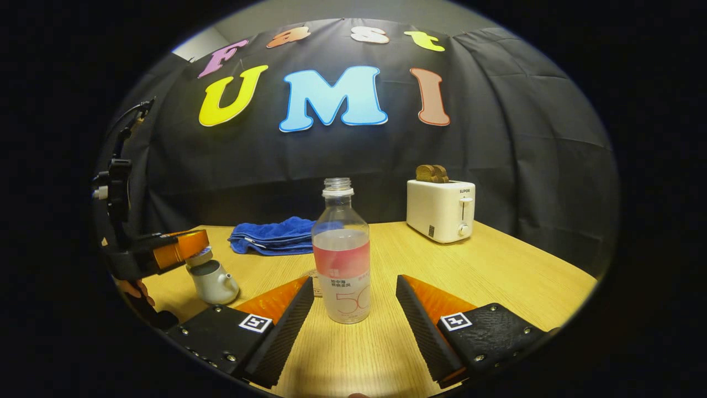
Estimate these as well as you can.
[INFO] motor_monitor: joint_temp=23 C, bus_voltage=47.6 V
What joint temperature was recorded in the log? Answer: The log recorded a joint temperature of 23 C.
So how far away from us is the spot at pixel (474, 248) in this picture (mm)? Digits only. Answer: 333
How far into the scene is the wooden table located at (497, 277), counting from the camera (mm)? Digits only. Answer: 210
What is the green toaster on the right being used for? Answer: The toaster is white, not green, and it has what looks like bread sticking out of the top.
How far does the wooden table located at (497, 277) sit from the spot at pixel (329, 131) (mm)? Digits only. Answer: 608
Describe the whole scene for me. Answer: A light wooden table stands in front of a black cloth backdrop decorated with large colourful letters. On the table are a bottle, a blue cloth, a toaster and a small pitcher-like container. Black and orange gripper fingers reach in from the bottom, and another gripper device is visible on the left.
